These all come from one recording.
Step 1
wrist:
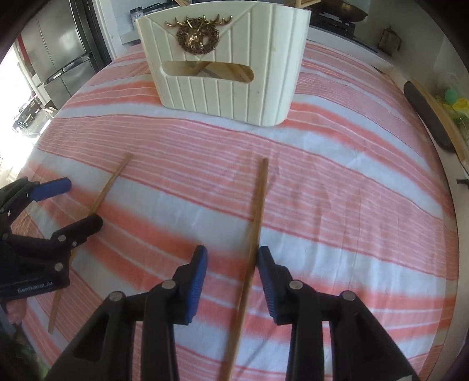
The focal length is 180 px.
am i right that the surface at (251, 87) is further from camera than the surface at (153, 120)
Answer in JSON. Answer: {"answer": false}
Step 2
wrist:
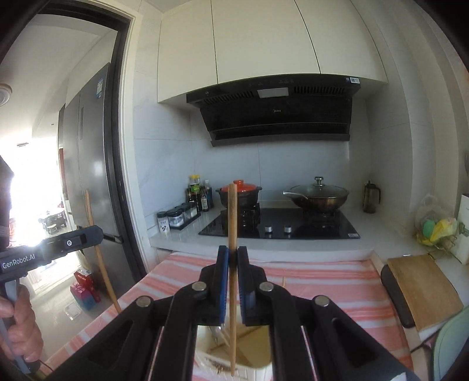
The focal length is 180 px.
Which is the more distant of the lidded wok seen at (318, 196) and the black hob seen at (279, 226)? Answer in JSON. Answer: {"answer": "black hob"}
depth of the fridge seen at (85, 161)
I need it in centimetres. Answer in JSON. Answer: {"answer_cm": 85.1}
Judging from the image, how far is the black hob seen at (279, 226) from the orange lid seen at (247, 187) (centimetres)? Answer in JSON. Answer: {"answer_cm": 25.5}
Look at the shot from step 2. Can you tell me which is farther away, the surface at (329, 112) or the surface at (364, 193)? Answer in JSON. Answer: {"answer": "surface at (364, 193)"}
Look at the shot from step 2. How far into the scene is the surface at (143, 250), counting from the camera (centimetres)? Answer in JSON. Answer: {"answer_cm": 81.4}
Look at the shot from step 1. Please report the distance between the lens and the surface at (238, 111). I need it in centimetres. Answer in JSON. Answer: {"answer_cm": 16.1}
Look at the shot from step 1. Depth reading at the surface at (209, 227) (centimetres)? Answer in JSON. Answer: {"answer_cm": 13.2}
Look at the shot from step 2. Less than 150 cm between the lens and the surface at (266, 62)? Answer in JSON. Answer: {"answer": true}
